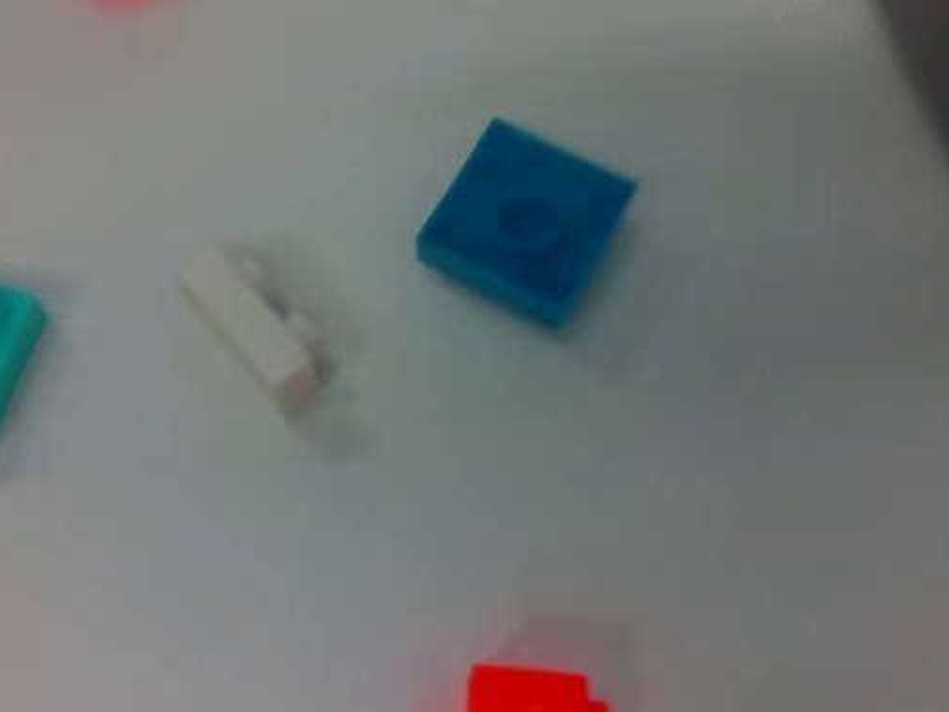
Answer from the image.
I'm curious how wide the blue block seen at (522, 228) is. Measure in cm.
Probably around 3.1 cm.
